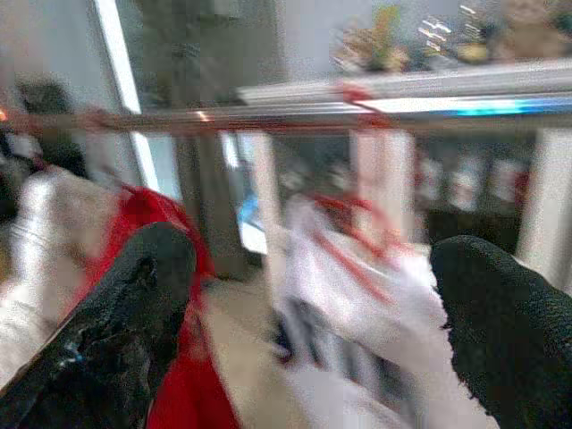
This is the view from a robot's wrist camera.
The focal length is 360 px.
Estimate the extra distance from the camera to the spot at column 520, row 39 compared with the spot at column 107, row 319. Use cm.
The additional distance from the camera to the spot at column 520, row 39, beyond the spot at column 107, row 319, is 83.2 cm.

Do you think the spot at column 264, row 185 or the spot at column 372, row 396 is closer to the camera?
Of the spot at column 264, row 185 and the spot at column 372, row 396, the shallower in depth is the spot at column 372, row 396.

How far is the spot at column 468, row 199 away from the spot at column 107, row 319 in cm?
The 3D distance between the spot at column 468, row 199 and the spot at column 107, row 319 comes to 91.1 cm.

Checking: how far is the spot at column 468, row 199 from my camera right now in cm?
The camera is separated from the spot at column 468, row 199 by 84.8 cm.

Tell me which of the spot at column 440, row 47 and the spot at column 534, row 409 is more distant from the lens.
In terms of distance to the camera, between the spot at column 440, row 47 and the spot at column 534, row 409 the larger belongs to the spot at column 440, row 47.

